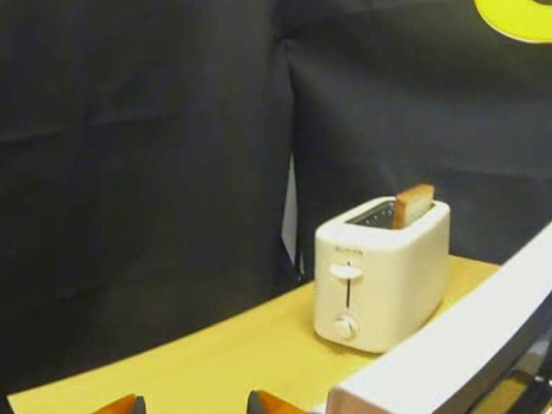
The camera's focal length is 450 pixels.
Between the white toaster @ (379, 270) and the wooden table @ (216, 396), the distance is 24 centimeters.
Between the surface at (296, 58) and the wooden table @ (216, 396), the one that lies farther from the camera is the surface at (296, 58).
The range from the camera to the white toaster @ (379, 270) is 49 centimeters.
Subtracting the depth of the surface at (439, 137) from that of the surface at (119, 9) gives -13 centimeters.
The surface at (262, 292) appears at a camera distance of 113 centimeters.
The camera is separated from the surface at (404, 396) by 12 centimeters.
